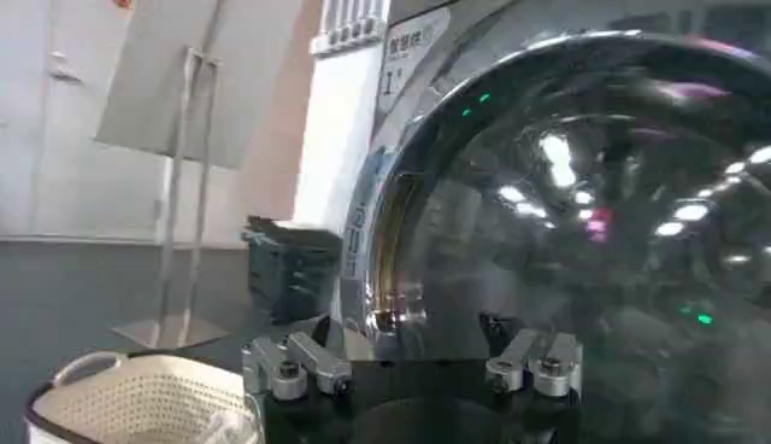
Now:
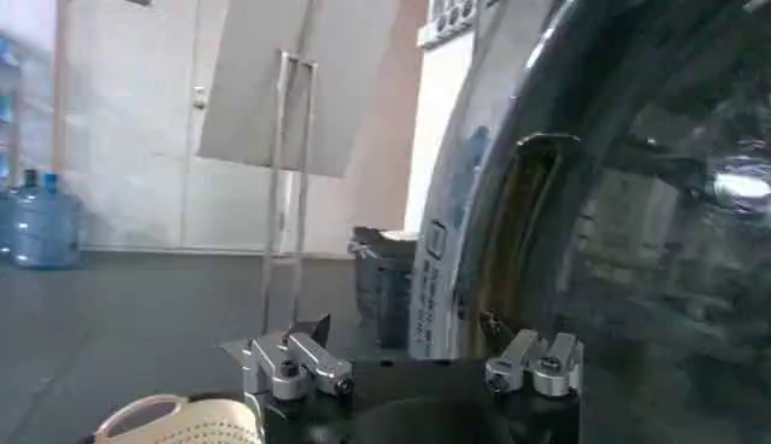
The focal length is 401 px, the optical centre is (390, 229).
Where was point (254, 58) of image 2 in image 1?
[161, 53]
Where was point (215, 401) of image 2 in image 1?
[152, 356]
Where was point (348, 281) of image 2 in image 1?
[234, 269]
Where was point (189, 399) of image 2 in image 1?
[128, 356]
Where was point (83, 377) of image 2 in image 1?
out of view
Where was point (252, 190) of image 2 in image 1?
[123, 174]
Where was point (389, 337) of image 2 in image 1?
[282, 314]
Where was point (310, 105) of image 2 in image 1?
[213, 101]
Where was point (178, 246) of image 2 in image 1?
[26, 233]
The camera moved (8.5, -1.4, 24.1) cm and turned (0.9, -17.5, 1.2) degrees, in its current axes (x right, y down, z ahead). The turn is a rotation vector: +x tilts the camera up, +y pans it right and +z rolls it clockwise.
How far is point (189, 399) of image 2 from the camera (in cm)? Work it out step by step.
In image 1: (128, 356)
Lens distortion: small
Without the rotation = (128, 356) rotated by (-0.9, 17.5, -1.2) degrees = (279, 350)
Shift in x = 279 - 189 = 90 px
Pixels from centre = 279 - 390 = -111 px
Depth = (focal length · move right - pixels from centre · move ahead) / shift = (401 · 8.5 - (-111) · 24.1) / 90 = (3408.5 - (-2675.1)) / 90 = 6083.6 / 90 = 67.6 cm
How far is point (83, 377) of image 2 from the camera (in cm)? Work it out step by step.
In image 1: out of view, so can't triangulate
Depth ≈ 116.7 cm
